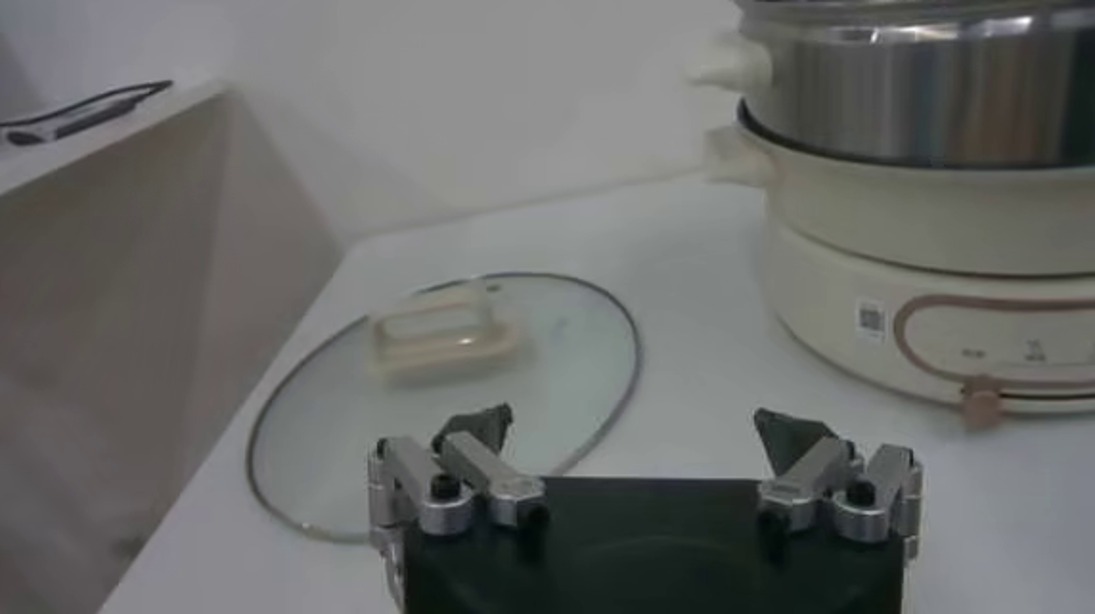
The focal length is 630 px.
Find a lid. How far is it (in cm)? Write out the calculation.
Position in the image: (368, 383)
Endpoints: (247, 465), (636, 332)
Size in pixels = √((636 − 247)² + (465 − 332)²) = 411 px
Physical size ≈ 28.1 cm
Distance from the camera = focal length × physical size ÷ size in pixels = 630 × 28.1 ÷ 411 = 43.1 cm
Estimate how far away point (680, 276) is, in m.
0.533
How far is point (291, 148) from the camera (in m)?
0.708
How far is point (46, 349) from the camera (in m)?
0.819
